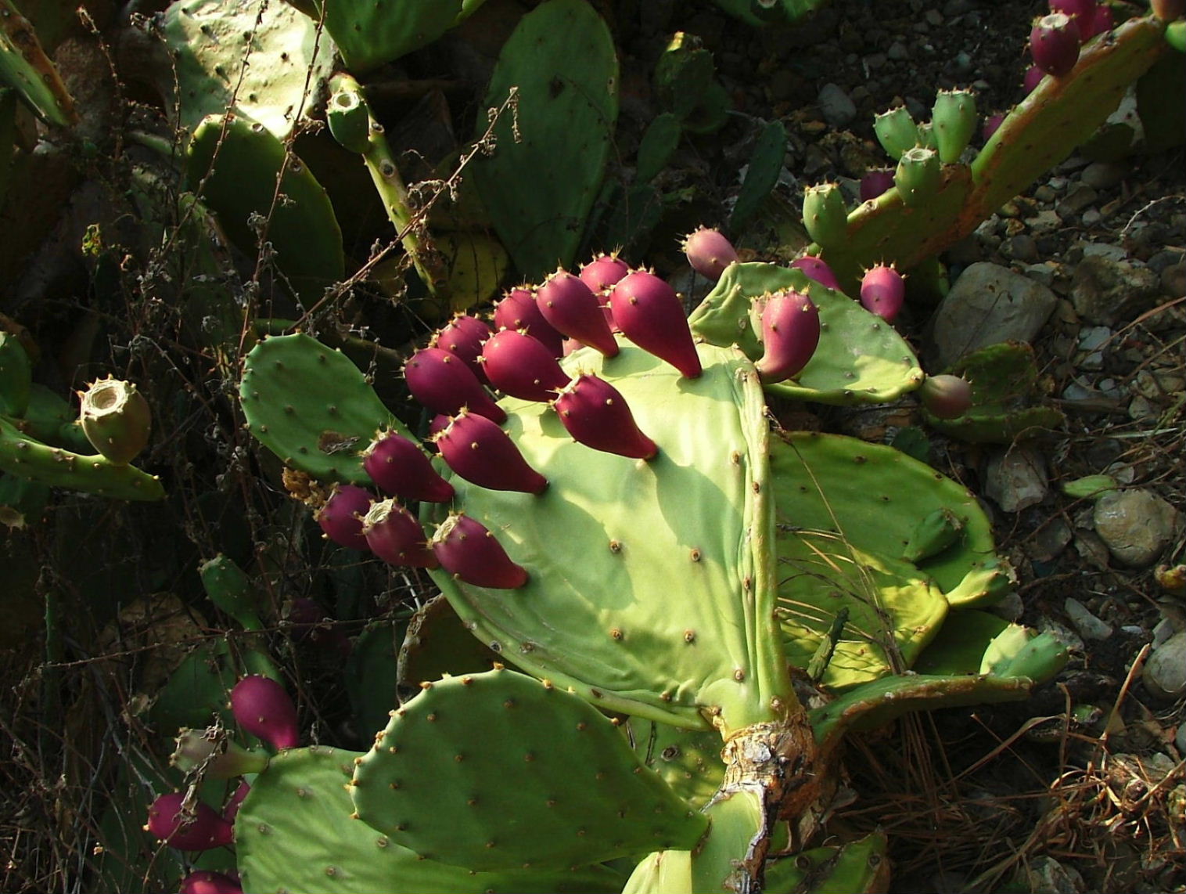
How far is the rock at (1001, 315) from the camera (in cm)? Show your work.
Opposite edges: (935, 315), (1051, 315)
Physical span ≈ 6.6 cm
Span in the image = 1051 - 935 = 116 px
Focal length ≈ 1770 px
Distance from the camera = focal length · physical span / span in the image = 1770 · 6.6 / 116 = 100.7 cm
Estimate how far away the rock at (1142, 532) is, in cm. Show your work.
Opposite edges: (1093, 524), (1182, 524)
Physical span ≈ 4.6 cm
Span in the image = 1182 - 1093 = 89 px
Distance from the camera = focal length · physical span / span in the image = 1770 · 4.6 / 89 = 91.5 cm
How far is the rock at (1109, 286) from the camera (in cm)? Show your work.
Opposite edges: (1070, 291), (1158, 291)
Physical span ≈ 5.0 cm
Span in the image = 1158 - 1070 = 88 px
Distance from the camera = focal length · physical span / span in the image = 1770 · 5.0 / 88 = 100.6 cm
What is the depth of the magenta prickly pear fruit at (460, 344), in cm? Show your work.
Opposite edges: (432, 340), (487, 381)
Physical span ≈ 3.3 cm
Span in the image = √((487 - 432)² + (381 - 340)²) = 69 px
Distance from the camera = focal length · physical span / span in the image = 1770 · 3.3 / 69 = 84.7 cm
